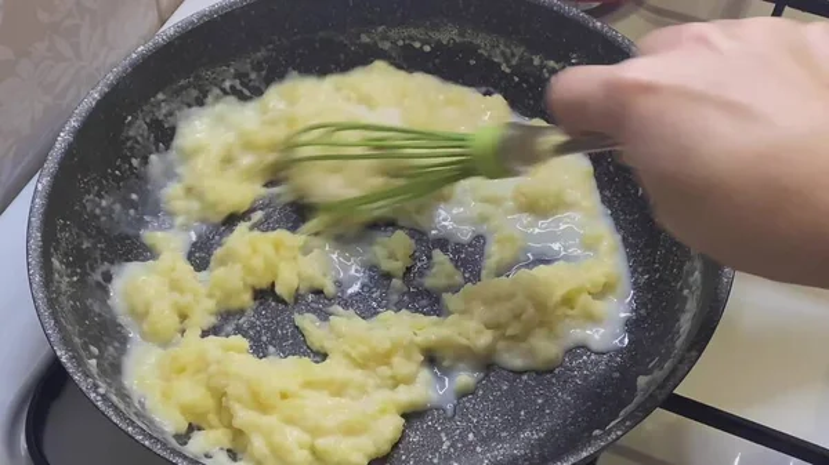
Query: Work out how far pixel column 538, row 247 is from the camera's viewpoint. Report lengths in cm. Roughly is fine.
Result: 62 centimeters.
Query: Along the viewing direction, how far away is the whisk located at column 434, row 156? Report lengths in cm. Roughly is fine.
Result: 59 centimeters.
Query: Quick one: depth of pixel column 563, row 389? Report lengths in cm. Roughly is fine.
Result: 58 centimeters.
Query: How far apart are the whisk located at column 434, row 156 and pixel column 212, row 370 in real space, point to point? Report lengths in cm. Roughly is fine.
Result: 12 centimeters.
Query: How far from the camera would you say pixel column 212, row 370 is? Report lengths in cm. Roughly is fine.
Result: 55 centimeters.
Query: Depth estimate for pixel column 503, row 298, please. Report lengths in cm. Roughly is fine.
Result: 58 centimeters.
